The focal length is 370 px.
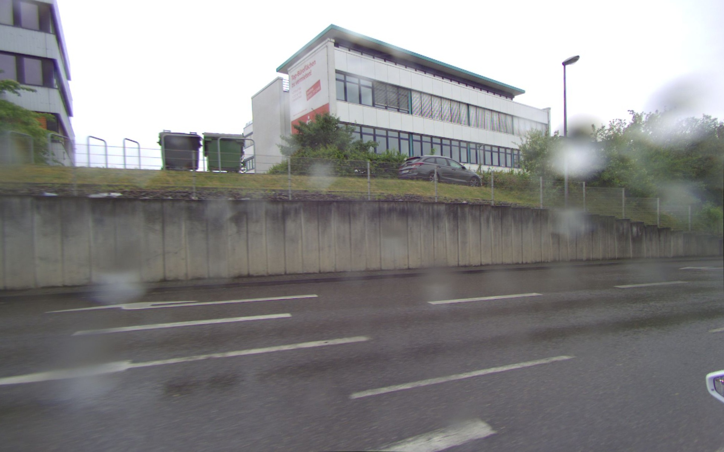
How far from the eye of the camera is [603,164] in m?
20.5

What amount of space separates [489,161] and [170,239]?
33063mm

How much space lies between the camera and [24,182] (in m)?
9.05

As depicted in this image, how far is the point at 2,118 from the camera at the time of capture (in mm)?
18943

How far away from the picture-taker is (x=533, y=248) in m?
14.4

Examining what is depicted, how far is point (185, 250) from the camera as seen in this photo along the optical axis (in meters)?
9.38

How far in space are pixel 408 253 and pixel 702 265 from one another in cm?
1167

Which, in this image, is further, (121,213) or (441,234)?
(441,234)

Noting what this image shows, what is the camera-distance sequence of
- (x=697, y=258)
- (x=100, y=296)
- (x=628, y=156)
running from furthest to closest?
(x=628, y=156), (x=697, y=258), (x=100, y=296)

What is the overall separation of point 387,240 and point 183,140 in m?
7.28

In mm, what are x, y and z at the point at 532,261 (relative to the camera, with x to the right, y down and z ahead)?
(6398, 1215, 14167)

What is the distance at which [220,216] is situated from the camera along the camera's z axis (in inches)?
383

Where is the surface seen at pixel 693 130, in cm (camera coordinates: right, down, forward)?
(2074, -596, 2341)

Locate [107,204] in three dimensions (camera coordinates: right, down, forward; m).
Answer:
(-6.05, -0.55, 8.72)

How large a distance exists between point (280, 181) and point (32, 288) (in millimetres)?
6672

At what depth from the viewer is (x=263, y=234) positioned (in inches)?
400

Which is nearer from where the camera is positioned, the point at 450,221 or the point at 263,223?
the point at 263,223

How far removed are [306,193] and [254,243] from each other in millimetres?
2112

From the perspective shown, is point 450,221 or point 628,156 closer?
point 450,221

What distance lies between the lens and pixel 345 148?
20474 millimetres

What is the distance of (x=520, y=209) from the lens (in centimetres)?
1415

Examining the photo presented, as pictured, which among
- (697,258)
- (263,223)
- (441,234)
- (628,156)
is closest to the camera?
(263,223)

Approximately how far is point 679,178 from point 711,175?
19.8ft
